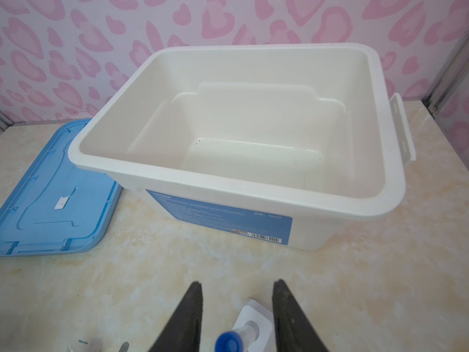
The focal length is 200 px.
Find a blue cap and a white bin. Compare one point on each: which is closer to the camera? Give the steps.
Blue cap: pixel (228, 343), depth ≈ 11.6 cm
White bin: pixel (251, 138), depth ≈ 41.0 cm
Depths: 11.6 < 41.0
Closer: blue cap
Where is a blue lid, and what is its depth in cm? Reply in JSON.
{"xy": [52, 217], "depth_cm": 38.3}
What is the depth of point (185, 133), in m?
0.413
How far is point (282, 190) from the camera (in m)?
0.154
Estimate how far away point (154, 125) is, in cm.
32.8
